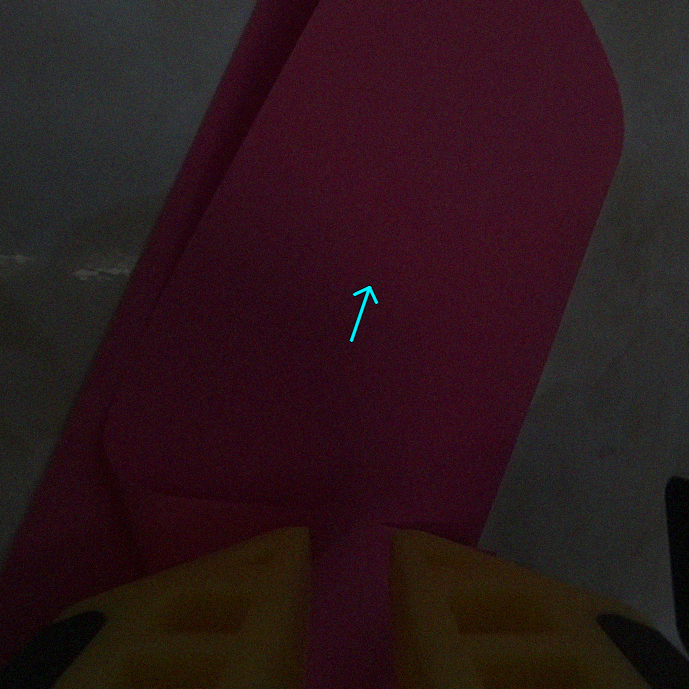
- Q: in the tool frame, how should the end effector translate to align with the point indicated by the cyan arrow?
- 0.003 m to the right, then 0.038 m up
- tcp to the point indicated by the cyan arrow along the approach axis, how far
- 0.024 m
